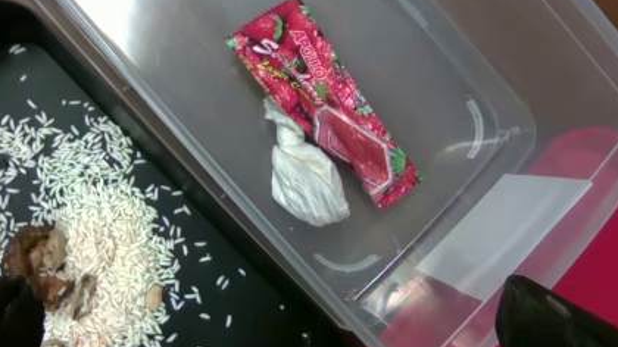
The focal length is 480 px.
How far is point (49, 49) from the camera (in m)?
0.27
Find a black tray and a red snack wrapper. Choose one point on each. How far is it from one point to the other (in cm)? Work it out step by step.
Black tray: at (242, 294), depth ≈ 27.6 cm
Red snack wrapper: at (321, 103), depth ≈ 27.6 cm
Offset across the image ≈ 12.0 cm
Depth offset = 27.6 - 27.6 = 0.0 cm
Total distance = √(offset across the image² + depth offset²) = √(12.0² + 0.0²) = 12.0 cm
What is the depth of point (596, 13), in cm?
22.5
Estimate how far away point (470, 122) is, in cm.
31.5
